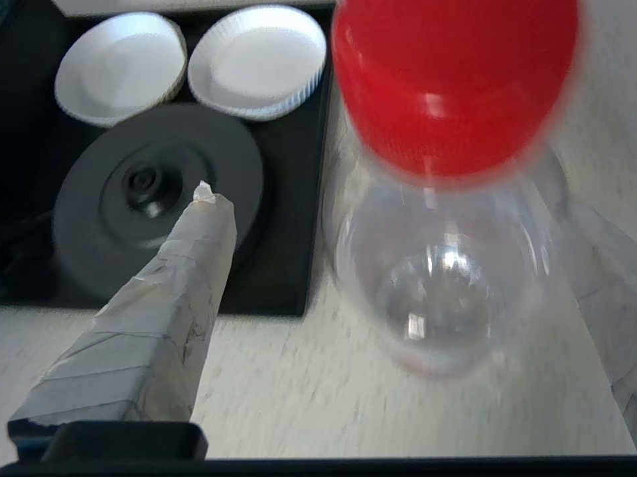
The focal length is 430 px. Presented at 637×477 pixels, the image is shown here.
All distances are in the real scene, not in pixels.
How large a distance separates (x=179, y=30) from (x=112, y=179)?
0.137 meters

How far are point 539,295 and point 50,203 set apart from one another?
323 mm

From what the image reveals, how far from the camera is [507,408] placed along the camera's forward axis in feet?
0.689

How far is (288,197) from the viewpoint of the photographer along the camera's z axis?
0.906 feet

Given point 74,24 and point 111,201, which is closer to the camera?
point 111,201

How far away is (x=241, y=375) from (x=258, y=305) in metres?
0.040

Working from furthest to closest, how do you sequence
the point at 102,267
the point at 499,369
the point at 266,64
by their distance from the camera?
1. the point at 266,64
2. the point at 102,267
3. the point at 499,369

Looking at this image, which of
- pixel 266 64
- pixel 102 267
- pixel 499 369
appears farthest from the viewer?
pixel 266 64

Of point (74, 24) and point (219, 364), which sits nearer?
point (219, 364)

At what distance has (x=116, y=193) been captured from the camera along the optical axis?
28.1 cm

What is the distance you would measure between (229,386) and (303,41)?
0.798ft

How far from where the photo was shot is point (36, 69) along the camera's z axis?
325 millimetres

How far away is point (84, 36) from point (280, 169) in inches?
8.02

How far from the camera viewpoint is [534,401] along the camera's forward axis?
0.208m

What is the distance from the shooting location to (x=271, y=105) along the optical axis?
30.4 centimetres

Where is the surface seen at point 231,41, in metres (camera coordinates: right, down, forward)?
(-0.067, -0.152, 0.334)

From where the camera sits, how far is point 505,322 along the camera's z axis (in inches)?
8.87

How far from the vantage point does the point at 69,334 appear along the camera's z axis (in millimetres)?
278

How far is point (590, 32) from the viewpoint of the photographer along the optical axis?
0.288m

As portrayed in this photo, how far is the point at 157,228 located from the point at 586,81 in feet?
0.973

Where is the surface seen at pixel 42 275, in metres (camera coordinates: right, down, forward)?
(-0.174, 0.024, 0.286)

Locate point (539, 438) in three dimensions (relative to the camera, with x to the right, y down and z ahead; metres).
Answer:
(0.110, 0.100, 0.202)

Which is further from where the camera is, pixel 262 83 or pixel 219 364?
pixel 262 83
